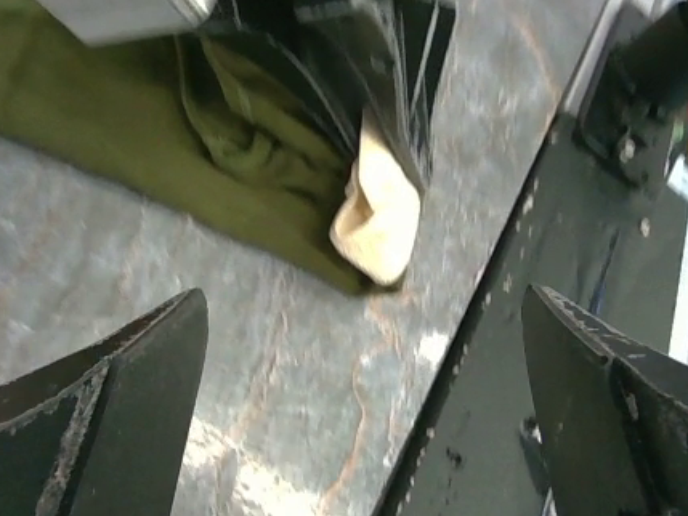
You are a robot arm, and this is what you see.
[request] Let me know the depth of pixel [162, 74]. Reply in plain English.
[reply] Close to 26.4 centimetres.
[request] How much distance lies between the underwear at [122, 104] and pixel [162, 74], point to point? Reply in plain English.
[reply] About 2.4 centimetres, straight-line.
[request] how far away is the underwear at [122, 104] from the camera in this shot
Reply in plain English.
[reply] Close to 25.1 centimetres.
[request] Quick check: how far is pixel [435, 361] from pixel [603, 492]? Reply in plain English.
[reply] 18.0 centimetres or so.
[request] Depth reading at pixel [281, 415]? Reply in plain English.
[reply] Close to 23.8 centimetres.
[request] please estimate depth for pixel [316, 407]
Reply in plain English.
[reply] It's about 24.6 centimetres away.
[request] Range to pixel [603, 492]? Reply in plain English.
[reply] I'd estimate 9.8 centimetres.
[request] What's farther from the viewpoint: pixel [316, 31] or pixel [435, 361]? Reply in plain English.
[reply] I think pixel [435, 361].
